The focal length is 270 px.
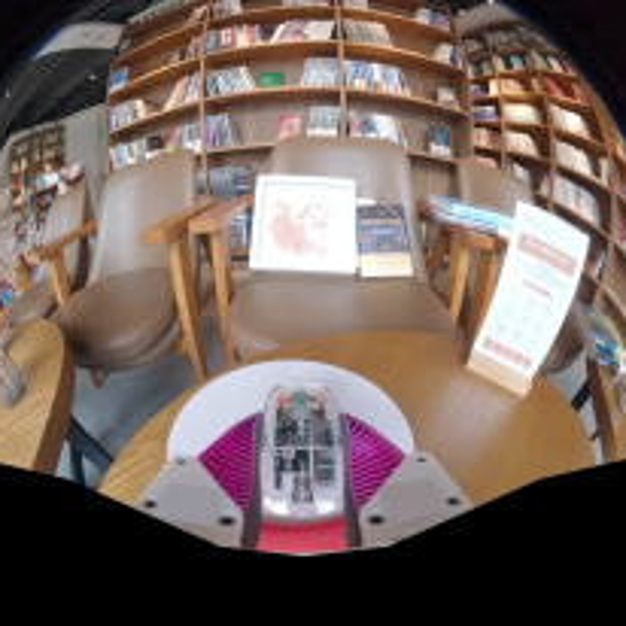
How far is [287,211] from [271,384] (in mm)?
583

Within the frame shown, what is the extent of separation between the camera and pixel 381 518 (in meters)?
0.062

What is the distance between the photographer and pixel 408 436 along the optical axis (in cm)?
22.9

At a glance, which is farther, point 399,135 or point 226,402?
point 399,135

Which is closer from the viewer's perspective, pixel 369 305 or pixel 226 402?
pixel 226 402

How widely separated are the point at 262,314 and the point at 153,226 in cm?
32.2

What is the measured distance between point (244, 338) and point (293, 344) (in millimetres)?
198

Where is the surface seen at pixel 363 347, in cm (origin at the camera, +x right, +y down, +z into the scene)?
(6.6, 4.5, 34.2)

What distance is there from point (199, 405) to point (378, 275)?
1.945ft

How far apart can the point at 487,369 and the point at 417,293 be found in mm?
387

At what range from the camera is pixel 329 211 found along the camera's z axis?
72.6 centimetres

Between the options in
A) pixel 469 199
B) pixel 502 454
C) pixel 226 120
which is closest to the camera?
pixel 502 454

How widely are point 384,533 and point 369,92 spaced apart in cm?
185.3

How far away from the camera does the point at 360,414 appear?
0.831 feet

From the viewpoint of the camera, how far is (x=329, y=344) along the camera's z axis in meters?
0.347

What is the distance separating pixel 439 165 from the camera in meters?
1.680

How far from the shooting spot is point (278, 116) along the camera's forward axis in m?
1.508

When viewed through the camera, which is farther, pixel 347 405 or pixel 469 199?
pixel 469 199

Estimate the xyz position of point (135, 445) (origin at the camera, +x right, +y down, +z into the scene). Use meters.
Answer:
(-0.183, 0.137, 0.202)

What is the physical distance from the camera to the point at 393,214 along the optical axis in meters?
0.734

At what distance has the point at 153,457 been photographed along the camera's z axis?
0.644 feet

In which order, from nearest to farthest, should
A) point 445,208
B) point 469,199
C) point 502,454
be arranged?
point 502,454 → point 445,208 → point 469,199

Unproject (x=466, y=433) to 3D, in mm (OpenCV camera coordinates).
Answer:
(164, 127, 226)
